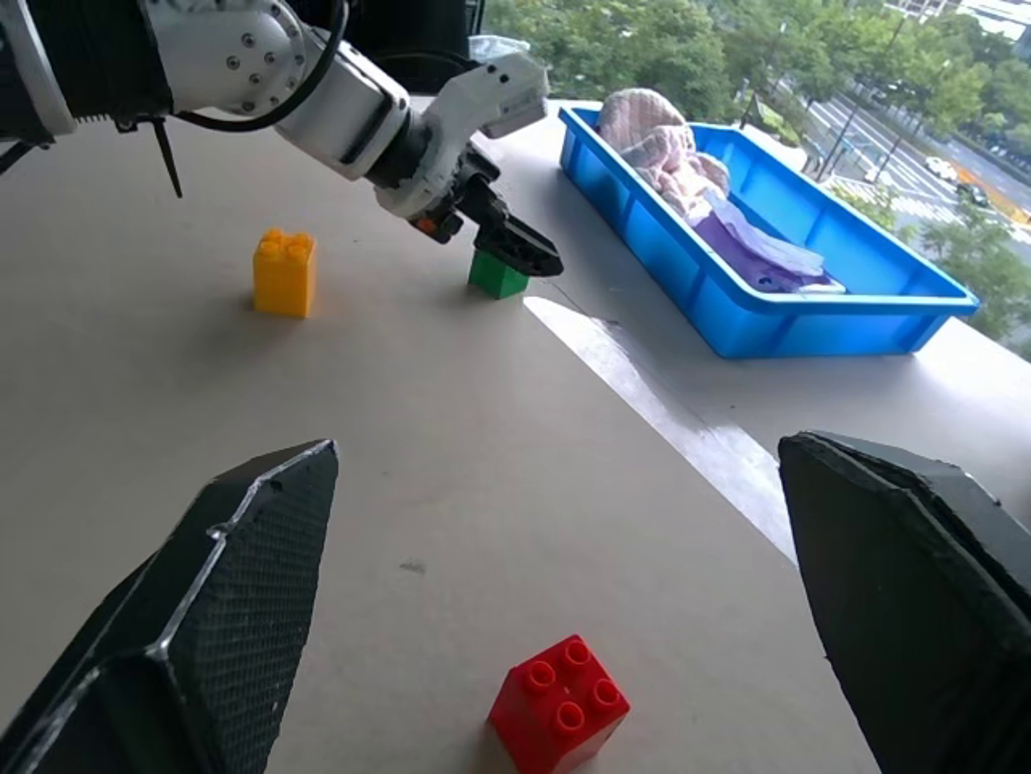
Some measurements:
### Interpolating halfway from the red cube at (559, 705) toward the yellow cube at (284, 258), is the new point to the right or left of where you started?
Left.

### If something moved straight from the lens to each object at the same pace, which trip, to the yellow cube at (284, 258) or the red cube at (559, 705), would be quicker?
The red cube.

### Would the lens need a longer focus distance for the red cube at (559, 705) than for the yellow cube at (284, 258)?
No.

### In the picture, if the red cube at (559, 705) slid a little to the left, would the sideways gap between the red cube at (559, 705) and the yellow cube at (284, 258) widen?
No.

